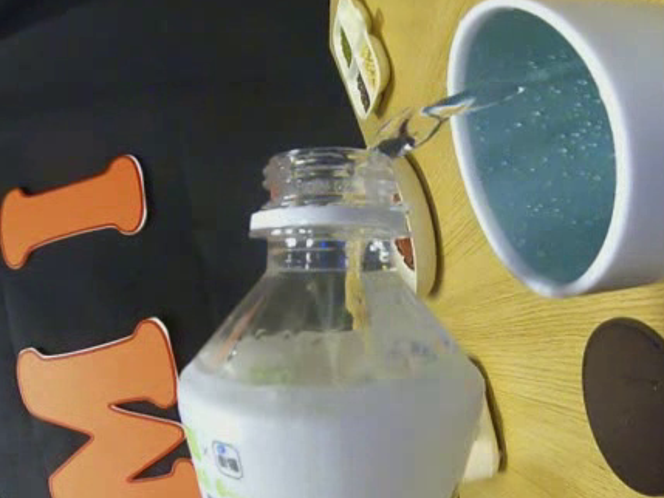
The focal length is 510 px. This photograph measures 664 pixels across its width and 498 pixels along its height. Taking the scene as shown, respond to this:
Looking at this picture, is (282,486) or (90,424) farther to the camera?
(90,424)

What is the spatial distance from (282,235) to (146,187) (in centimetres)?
72.8

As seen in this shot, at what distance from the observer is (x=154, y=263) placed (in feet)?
2.368

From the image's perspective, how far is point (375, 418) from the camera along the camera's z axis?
0.074 m

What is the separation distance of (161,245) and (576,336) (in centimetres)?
61.2

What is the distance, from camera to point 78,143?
0.796m

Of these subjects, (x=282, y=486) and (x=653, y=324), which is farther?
(x=653, y=324)

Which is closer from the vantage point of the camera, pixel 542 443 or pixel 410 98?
pixel 542 443

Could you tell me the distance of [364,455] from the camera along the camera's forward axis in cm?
7.3

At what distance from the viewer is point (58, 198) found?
0.765 meters

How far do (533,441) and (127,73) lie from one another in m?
0.901

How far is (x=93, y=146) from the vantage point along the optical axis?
2.597 ft

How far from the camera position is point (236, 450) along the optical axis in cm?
7.5

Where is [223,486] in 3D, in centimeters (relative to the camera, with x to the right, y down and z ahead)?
(-1.9, 4.7, 7.8)

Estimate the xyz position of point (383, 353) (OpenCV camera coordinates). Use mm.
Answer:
(9, 20, 83)

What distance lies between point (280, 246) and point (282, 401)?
0.117 ft

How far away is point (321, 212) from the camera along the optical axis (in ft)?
0.309

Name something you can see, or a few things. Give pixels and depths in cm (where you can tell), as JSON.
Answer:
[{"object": "clear bottle", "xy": [327, 467]}, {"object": "dark round coaster", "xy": [640, 405], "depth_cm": 20.2}]
